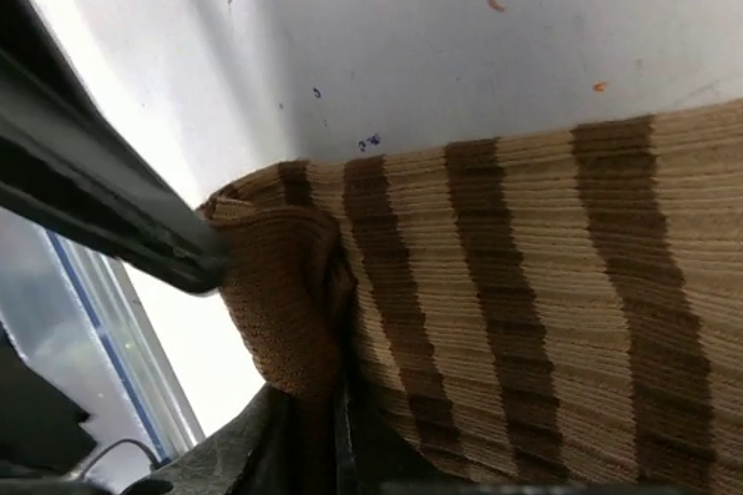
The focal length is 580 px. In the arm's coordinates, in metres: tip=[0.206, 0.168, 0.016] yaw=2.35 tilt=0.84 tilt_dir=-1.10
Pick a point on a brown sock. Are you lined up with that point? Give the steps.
Brown sock: pixel (573, 296)
Where the gripper would land if it went straight down: (342, 363)
Gap right in the picture: about 0.057 m
Gap up in the picture: about 0.056 m
Picture right, in the arm's axes = (cos(yaw), sin(yaw)) = (cos(2.35), sin(2.35)) = (-0.703, 0.711)
Picture up, in the arm's axes = (-sin(yaw), cos(yaw)) = (-0.711, -0.703)
Move = gap right * picture right + gap up * picture up = 0.057 * (-0.703, 0.711) + 0.056 * (-0.711, -0.703) = (-0.080, 0.001) m
New position = tip + move = (0.206, 0.168) + (-0.080, 0.001) = (0.126, 0.169) m
Length of the move = sqrt((-0.080)^2 + 0.001^2) = 0.080 m
Lined up (within 0.02 m)? 0.080 >= 0.02, so no
